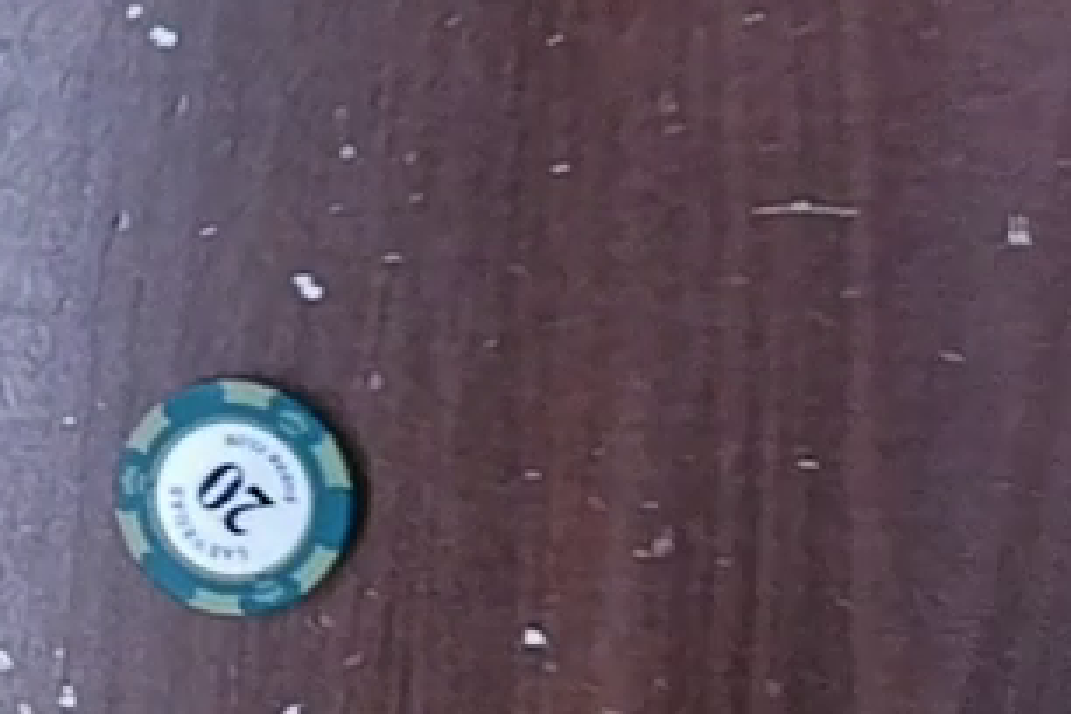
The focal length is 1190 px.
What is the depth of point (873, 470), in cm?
20.6
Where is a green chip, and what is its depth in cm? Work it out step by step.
Pixel: (236, 498)
Endpoints: (182, 392), (287, 602)
Apparent size = sqrt((287 - 182)**2 + (602 - 392)**2) = 235 px
Real size ~ 3.9 cm
Distance = focal length * real size / apparent size = 1190 * 3.9 / 235 = 19.7 cm
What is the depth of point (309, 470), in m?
0.192
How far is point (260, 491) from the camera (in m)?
0.191
